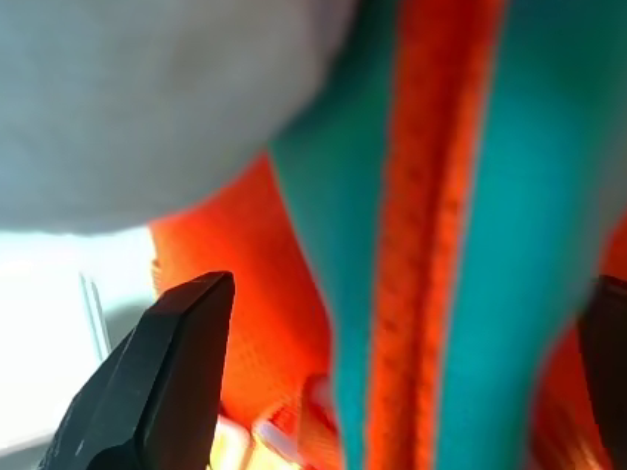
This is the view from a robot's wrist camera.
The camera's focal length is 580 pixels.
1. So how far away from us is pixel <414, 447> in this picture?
10.2 cm.
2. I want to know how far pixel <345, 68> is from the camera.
8.7 cm.
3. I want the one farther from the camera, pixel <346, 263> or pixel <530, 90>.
Pixel <346, 263>.
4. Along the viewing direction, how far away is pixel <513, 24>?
7.1 cm.
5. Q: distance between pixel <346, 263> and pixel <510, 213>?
2.9 cm.
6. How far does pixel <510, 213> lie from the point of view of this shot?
8.1 cm.
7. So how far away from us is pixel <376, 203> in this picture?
8.8 cm.
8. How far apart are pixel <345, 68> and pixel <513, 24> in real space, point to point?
2.5 cm.
